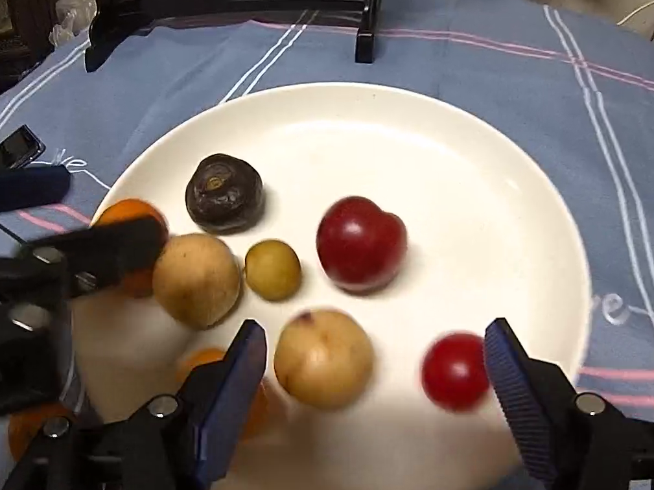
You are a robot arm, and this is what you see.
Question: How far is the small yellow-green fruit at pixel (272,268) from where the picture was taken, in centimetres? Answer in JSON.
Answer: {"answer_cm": 17.2}

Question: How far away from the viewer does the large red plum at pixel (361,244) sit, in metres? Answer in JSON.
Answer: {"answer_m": 0.167}

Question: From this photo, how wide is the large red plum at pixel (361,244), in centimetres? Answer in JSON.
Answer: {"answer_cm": 4.1}

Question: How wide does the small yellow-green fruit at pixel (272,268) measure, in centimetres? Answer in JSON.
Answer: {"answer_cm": 2.7}

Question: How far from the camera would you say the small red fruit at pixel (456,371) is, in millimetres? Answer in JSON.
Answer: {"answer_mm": 141}

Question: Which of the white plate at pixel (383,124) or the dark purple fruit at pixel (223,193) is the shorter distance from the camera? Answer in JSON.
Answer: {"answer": "dark purple fruit"}

